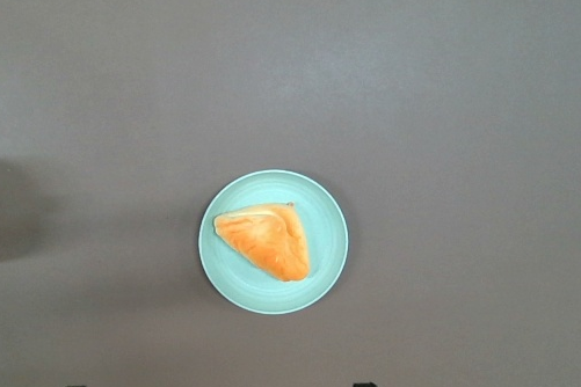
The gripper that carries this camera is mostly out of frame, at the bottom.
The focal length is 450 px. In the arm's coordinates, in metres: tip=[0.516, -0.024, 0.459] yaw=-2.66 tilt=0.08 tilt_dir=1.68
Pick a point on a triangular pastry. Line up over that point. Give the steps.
Triangular pastry: at (266, 240)
Spot straight below the gripper: (257, 197)
Gap right in the image ≈ 0.011 m
Gap up in the image ≈ -0.051 m
Image right, in the arm's axes = (cos(yaw), sin(yaw)) = (cos(-2.66), sin(-2.66)) = (-0.886, -0.463)
Image up, in the arm's axes = (-sin(yaw), cos(yaw)) = (0.463, -0.886)
Move = gap right × image right + gap up × image up = 0.011 × (-0.886, -0.463) + (-0.051) × (0.463, -0.886) = (-0.033, 0.040) m
Goal = tip + move = (0.516, -0.024) + (-0.033, 0.040) = (0.483, 0.016) m
Length of the move = √((-0.033)² + 0.040²) = 0.052 m
Lined up to begin with (within 0.02 m)? 0.052 ≥ 0.02, so no
